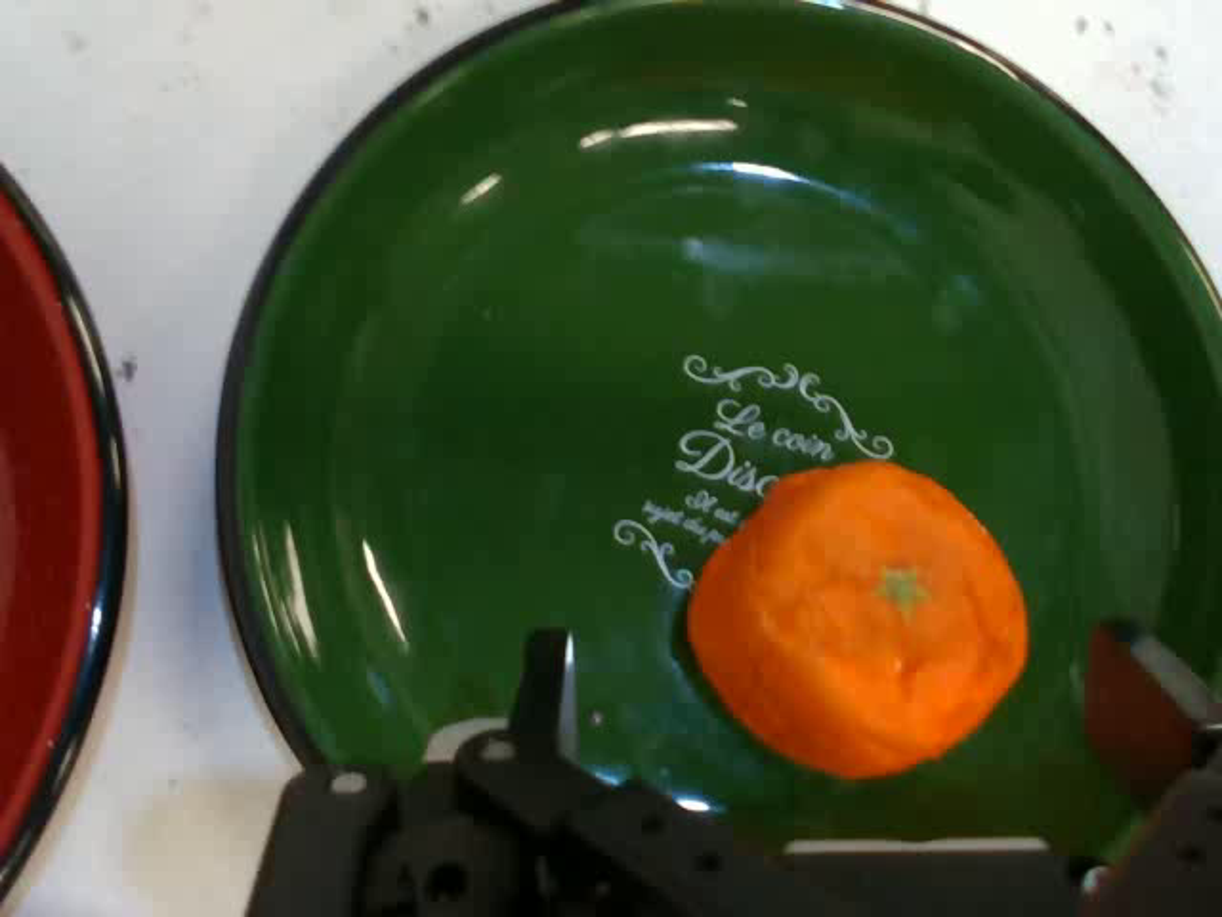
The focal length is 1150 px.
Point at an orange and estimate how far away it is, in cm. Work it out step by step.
Pixel: (858, 618)
Opposite edges: (749, 733), (969, 512)
Apparent span = sqrt((969 - 749)**2 + (733 - 512)**2) = 312 px
Actual span ~ 6.4 cm
Depth = focal length * actual span / apparent span = 1150 * 6.4 / 312 = 23.6 cm
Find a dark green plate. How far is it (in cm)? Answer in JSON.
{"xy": [478, 383], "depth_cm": 26.6}
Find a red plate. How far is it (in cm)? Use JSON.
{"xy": [37, 574], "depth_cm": 23.3}
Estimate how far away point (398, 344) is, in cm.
26.1
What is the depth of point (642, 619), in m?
0.26
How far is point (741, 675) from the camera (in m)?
0.23
